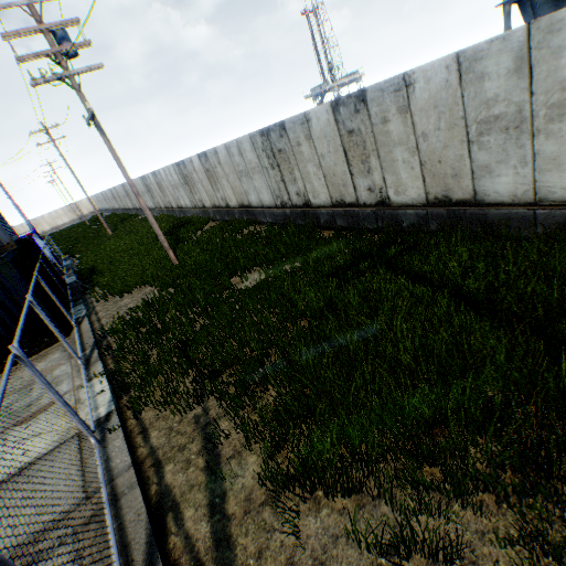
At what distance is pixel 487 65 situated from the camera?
20.3ft

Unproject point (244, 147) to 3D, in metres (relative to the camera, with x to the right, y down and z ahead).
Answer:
(-1.51, -5.38, 14.48)

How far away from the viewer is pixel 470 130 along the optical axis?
22.7 feet

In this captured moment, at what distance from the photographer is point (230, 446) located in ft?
17.2

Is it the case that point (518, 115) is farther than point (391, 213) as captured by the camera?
No

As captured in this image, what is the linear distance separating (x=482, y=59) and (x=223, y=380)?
7398 millimetres

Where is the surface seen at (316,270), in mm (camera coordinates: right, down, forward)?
(888, -305, 9316)

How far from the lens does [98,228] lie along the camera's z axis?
4362 cm

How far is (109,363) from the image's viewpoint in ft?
30.9

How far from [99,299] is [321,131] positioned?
37.8ft

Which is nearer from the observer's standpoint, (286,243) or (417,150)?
(417,150)

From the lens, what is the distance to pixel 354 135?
9.44 m

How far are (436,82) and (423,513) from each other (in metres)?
7.45

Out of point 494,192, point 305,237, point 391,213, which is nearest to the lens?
point 494,192

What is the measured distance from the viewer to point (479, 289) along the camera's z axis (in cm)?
563

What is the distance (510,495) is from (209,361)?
5.27 m

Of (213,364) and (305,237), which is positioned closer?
(213,364)

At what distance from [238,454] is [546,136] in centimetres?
721

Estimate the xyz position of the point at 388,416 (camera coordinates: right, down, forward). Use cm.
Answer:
(126, 158, 404)

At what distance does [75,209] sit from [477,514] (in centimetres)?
8489

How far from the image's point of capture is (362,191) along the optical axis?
1024 centimetres

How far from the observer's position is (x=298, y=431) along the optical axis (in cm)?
480

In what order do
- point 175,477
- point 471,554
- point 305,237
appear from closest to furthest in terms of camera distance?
point 471,554
point 175,477
point 305,237
